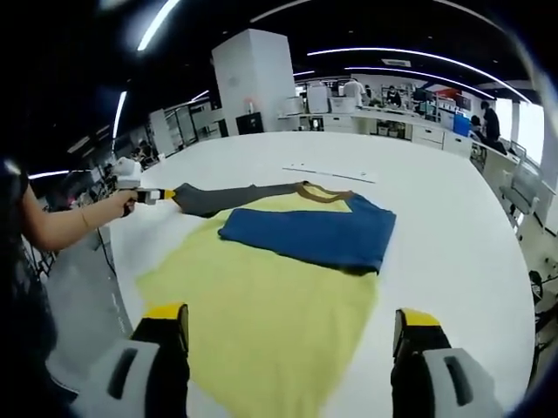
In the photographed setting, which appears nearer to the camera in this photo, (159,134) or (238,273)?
(238,273)

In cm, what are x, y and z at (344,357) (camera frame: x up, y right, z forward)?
(-13.8, 5.9, 14.6)

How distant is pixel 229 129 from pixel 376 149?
117.52 inches

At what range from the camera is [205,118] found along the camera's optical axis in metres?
5.140

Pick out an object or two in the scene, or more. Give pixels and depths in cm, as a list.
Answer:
- blue sleeve [305, 233]: 30.4 cm
- grey sleeve [226, 198]: 46.2 cm
- brown collar [323, 195]: 39.6 cm

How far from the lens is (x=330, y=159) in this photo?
0.590 metres

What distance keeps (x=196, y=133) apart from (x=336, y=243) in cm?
660.7

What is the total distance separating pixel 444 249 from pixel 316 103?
2469 millimetres

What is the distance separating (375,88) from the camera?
4398mm

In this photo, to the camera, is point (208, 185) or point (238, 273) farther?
point (208, 185)

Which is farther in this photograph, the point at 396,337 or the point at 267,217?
the point at 267,217

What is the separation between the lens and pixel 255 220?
352 millimetres

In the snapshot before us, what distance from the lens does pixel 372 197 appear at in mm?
374

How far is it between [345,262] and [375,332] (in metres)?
0.106

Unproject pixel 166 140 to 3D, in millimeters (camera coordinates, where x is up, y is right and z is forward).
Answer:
(2729, -4002, 4673)

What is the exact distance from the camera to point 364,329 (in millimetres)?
167

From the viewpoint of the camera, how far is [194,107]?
4778mm

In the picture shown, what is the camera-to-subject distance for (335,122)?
2048 mm
